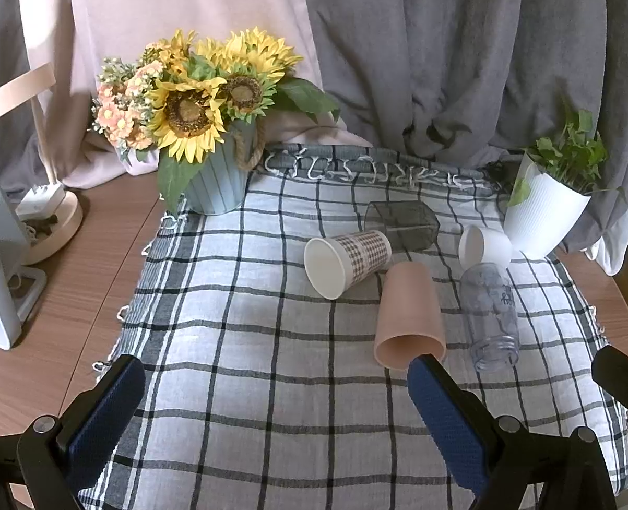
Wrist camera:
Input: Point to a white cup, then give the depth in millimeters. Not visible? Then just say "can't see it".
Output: (485, 246), 396 mm
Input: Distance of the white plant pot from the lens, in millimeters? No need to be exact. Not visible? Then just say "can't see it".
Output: 424 mm
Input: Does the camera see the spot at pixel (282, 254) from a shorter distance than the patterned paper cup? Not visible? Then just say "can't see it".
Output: Nope
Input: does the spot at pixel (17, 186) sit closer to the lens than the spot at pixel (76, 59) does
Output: Nope
